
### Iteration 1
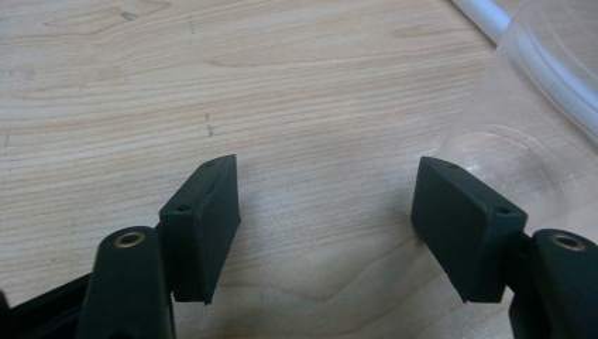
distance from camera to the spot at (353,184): 11.2 cm.
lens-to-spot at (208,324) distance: 9.0 cm.

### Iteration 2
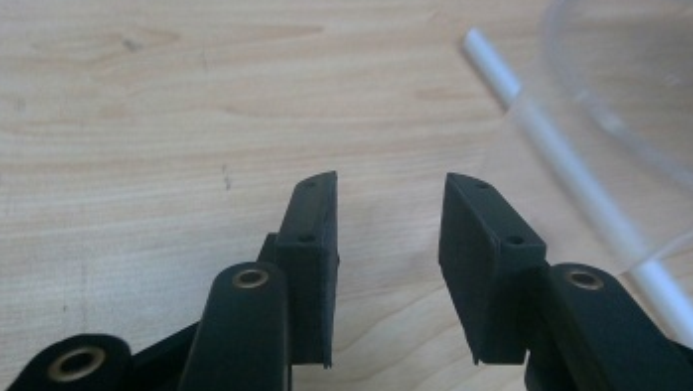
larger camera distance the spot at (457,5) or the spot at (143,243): The spot at (457,5).

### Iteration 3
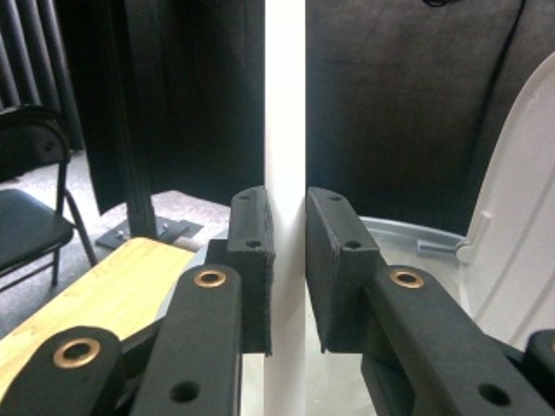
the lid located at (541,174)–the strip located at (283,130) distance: 13.6 cm.
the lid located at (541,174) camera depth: 18.1 cm.
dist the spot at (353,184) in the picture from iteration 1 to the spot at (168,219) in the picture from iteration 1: 6.7 cm.
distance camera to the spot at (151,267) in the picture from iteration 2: 14.6 cm.
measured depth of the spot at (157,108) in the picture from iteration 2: 18.2 cm.
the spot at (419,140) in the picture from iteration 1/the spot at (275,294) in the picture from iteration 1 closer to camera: The spot at (275,294) in the picture from iteration 1.
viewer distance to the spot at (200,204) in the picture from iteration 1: 6.9 cm.
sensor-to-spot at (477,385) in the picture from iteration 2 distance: 14.2 cm.
